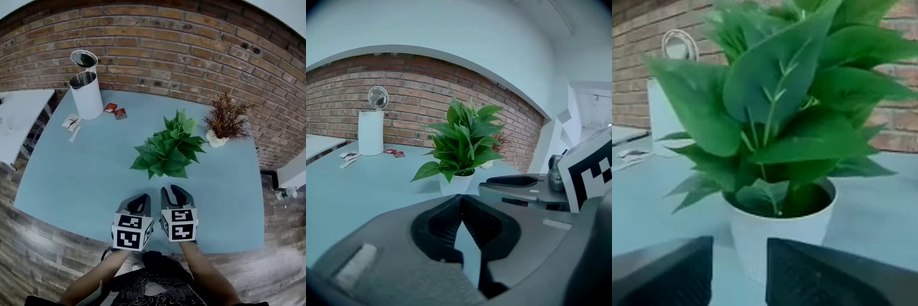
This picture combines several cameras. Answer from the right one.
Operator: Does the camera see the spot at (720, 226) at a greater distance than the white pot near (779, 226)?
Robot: yes
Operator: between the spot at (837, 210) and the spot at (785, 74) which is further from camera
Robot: The spot at (837, 210) is more distant.
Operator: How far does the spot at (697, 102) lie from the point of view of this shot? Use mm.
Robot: That's 118 mm.
